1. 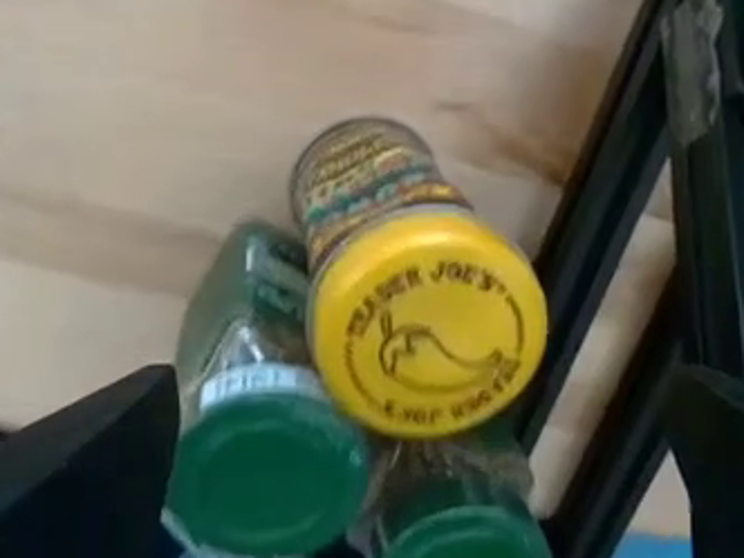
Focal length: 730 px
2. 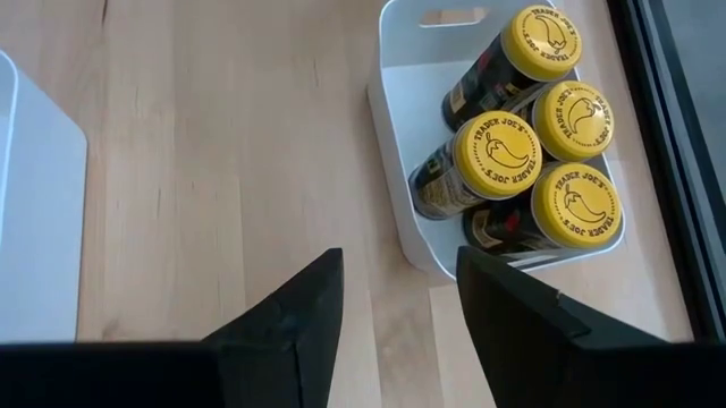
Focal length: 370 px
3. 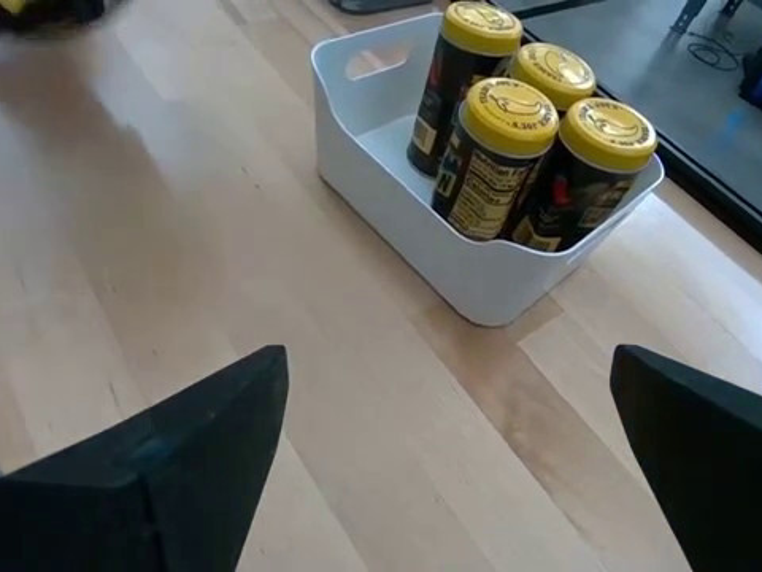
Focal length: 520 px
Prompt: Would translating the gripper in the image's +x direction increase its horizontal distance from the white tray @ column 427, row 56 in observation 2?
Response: no

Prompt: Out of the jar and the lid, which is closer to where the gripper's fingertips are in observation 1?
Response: jar

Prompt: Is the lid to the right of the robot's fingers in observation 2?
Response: yes

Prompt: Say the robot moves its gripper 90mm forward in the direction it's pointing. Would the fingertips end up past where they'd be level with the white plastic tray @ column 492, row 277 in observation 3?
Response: no

